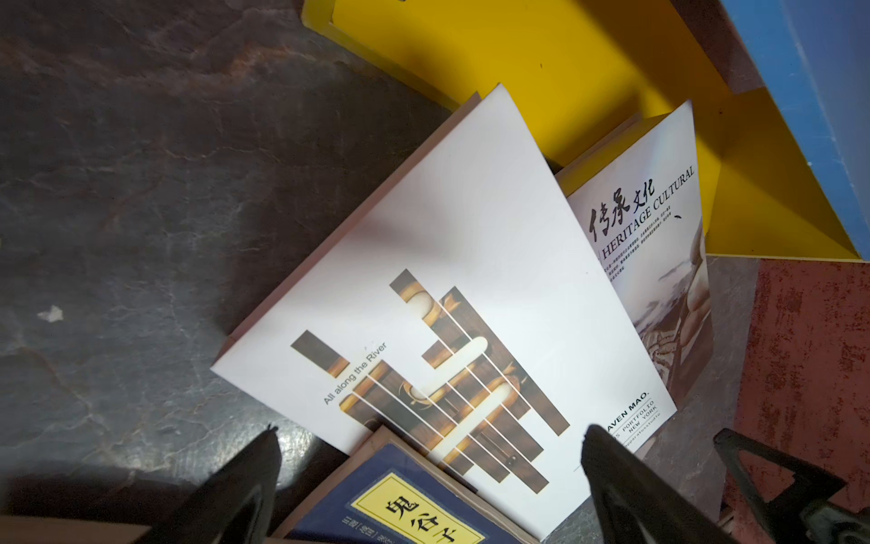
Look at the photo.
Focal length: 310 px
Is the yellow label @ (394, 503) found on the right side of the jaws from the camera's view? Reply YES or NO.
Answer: NO
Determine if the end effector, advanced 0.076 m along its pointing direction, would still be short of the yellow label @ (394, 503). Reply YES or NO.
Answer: NO
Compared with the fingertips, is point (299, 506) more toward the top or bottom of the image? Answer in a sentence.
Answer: Point (299, 506) is closer to the bottom edge than the fingertips.
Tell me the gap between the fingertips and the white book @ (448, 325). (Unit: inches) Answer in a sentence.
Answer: Measured at the fingertips, my distance to the white book @ (448, 325) is 2.9 in.
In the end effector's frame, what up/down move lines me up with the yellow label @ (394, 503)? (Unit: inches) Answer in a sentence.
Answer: In the gripper's frame, the vertical correction needed to align with the yellow label @ (394, 503) is 4.4 in down.
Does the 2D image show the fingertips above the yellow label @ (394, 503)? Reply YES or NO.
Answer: YES.
